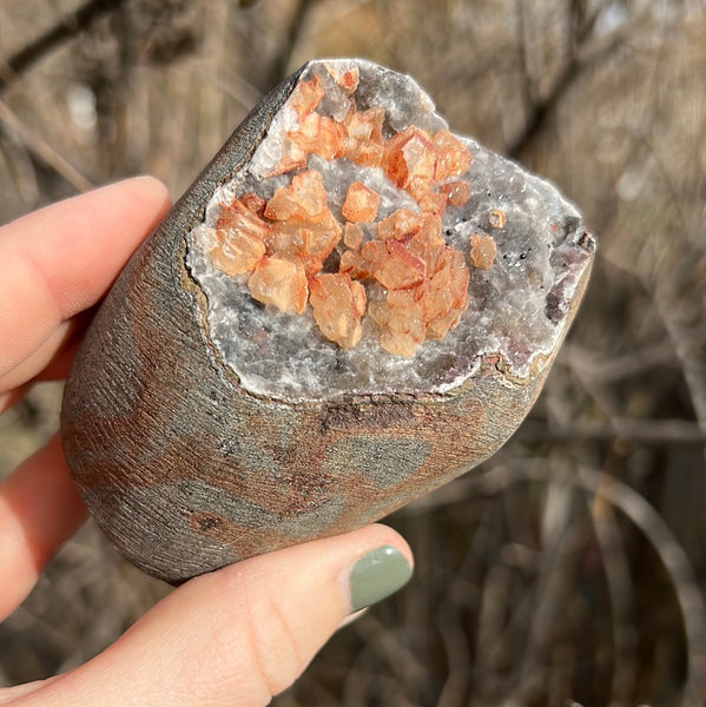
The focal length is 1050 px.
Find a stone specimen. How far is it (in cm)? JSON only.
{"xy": [317, 329], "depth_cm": 18.2}
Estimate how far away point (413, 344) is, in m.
0.184
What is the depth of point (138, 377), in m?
0.183
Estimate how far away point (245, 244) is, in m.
0.179
